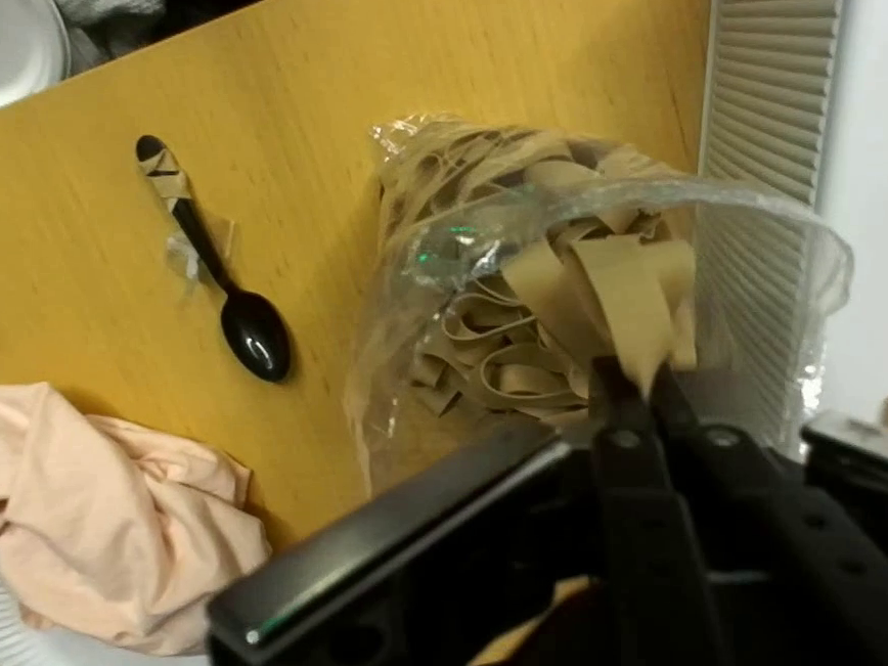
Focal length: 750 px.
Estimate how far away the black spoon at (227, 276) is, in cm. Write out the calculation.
Actual size ≈ 15.2 cm
Edge pixels: (159, 139), (279, 380)
Size in pixels = √((279 - 159)² + (380 - 139)²) = 269 px
Depth = focal length × actual size / size in pixels = 750 × 15.2 / 269 = 42.4 cm
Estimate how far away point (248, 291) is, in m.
0.45
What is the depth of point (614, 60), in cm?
38.9
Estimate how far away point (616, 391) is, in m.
0.15
